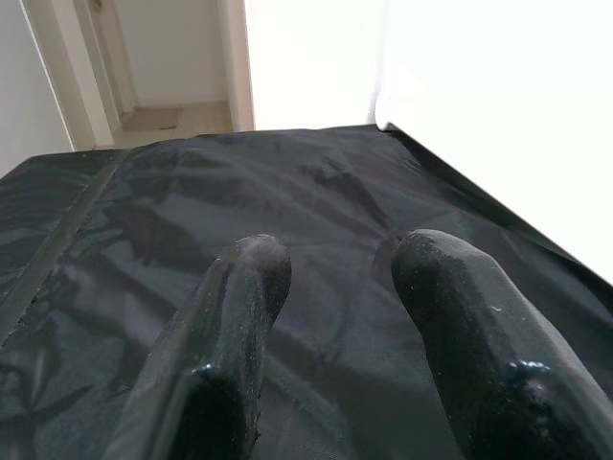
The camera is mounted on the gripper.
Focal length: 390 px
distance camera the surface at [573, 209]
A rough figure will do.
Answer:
Approximately 27 centimeters
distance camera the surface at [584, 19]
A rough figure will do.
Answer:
Approximately 25 centimeters
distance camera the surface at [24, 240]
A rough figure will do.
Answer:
Approximately 32 centimeters
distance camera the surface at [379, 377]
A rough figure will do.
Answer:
Approximately 21 centimeters
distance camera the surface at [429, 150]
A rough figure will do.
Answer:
Approximately 49 centimeters
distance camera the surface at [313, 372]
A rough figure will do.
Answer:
Approximately 21 centimeters
